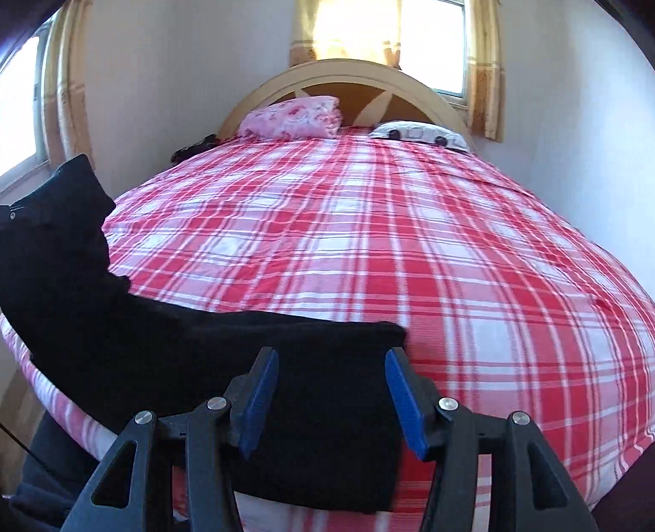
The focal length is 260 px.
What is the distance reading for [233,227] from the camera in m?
0.425

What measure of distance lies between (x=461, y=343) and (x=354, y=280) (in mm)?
125

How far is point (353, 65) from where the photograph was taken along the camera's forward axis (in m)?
1.375

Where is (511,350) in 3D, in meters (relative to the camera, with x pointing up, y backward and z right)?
(-0.072, -0.179, 0.164)

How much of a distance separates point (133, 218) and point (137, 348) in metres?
0.519

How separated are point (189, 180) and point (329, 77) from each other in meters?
1.353

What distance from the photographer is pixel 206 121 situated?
5.591 ft

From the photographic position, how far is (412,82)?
138.7 cm

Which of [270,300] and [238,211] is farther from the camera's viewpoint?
[238,211]

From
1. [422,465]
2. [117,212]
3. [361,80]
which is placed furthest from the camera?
[361,80]

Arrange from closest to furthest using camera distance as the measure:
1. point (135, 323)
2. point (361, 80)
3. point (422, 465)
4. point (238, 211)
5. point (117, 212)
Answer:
point (422, 465)
point (135, 323)
point (238, 211)
point (117, 212)
point (361, 80)

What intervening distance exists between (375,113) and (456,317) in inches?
69.69

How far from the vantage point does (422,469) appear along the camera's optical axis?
0.124m

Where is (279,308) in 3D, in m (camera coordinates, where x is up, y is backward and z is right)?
(-0.041, -0.249, -0.048)

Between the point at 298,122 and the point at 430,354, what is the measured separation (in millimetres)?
1338

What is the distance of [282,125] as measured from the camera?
1225 millimetres

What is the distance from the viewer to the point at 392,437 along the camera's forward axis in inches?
5.44

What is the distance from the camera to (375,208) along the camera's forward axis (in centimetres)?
47.4

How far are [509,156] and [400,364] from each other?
2200 millimetres

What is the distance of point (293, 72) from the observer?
1.449 meters

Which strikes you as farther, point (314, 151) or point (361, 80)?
point (361, 80)

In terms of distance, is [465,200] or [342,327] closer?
[342,327]

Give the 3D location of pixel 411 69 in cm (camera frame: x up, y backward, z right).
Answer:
(144.6, -140.7, 59.8)
